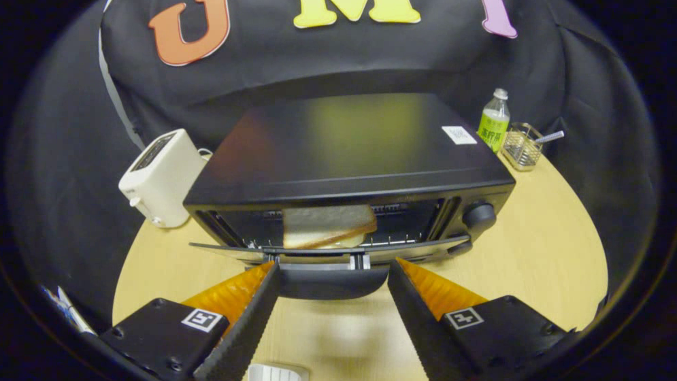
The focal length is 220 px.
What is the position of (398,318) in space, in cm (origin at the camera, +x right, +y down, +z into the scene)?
(7.6, 18.6, 22.4)

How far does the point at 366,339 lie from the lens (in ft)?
0.666

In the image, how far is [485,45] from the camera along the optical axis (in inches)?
17.87

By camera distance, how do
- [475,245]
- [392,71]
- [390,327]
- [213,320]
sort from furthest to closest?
[392,71] → [475,245] → [390,327] → [213,320]

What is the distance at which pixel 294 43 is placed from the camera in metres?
0.481

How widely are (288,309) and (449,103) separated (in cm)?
79.6

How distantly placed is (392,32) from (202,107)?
674 millimetres

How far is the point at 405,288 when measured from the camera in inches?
4.49

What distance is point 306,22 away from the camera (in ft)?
1.428

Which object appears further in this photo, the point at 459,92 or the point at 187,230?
the point at 459,92

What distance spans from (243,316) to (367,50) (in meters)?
0.701

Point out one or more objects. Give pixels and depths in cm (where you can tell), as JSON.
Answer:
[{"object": "small wire basket", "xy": [523, 146]}, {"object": "black toaster oven", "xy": [350, 156]}, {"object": "wooden table", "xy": [547, 252]}, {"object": "green bottle", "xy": [494, 121], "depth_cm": 34.9}, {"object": "white pop-up toaster", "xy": [162, 177], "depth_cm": 32.7}]

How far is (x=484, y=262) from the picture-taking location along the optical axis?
0.887 feet

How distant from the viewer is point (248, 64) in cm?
51.0

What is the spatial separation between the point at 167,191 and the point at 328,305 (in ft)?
1.253

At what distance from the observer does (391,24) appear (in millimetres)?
445

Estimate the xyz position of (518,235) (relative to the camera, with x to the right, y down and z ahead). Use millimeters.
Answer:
(328, 100, 290)

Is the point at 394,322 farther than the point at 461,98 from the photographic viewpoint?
No
